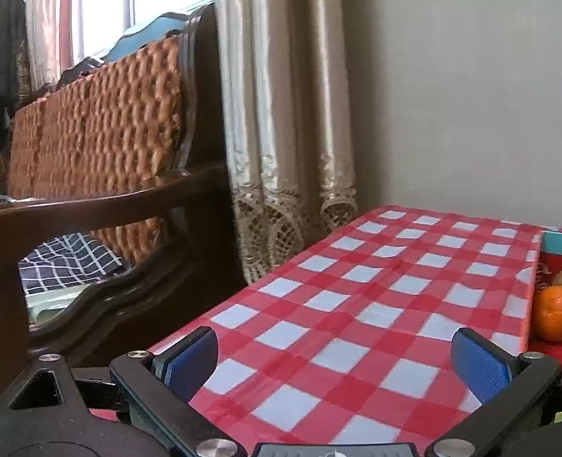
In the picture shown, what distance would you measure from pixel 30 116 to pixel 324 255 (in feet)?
5.25

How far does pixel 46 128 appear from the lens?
1.30 meters

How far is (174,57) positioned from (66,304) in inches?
19.74

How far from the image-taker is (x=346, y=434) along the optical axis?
0.695 feet

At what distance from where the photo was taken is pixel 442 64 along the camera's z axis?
55.2 centimetres

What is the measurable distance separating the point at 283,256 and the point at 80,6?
1.62 meters

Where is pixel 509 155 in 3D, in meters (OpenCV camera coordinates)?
(0.336, -0.112, 0.526)

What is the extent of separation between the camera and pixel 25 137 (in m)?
1.49

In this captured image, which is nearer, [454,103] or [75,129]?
[454,103]

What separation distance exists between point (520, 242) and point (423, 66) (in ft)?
1.04

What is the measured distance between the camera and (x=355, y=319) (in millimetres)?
330

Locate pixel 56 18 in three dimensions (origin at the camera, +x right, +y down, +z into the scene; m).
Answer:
(-1.061, -0.945, 1.460)

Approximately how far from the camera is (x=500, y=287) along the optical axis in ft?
1.12

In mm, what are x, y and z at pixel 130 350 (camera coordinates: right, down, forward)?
(-263, 205, 638)

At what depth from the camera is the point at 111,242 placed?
87.6cm

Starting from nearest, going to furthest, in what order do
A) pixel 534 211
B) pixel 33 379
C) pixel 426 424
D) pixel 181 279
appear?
pixel 33 379 < pixel 426 424 < pixel 534 211 < pixel 181 279

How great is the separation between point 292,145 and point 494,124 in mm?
312

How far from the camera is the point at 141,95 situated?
806 mm

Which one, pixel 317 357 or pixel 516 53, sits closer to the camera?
pixel 317 357

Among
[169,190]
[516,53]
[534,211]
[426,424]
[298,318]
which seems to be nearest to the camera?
[426,424]

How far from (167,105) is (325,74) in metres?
0.33

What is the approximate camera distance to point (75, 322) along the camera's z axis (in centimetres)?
59.8

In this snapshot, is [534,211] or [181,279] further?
[181,279]
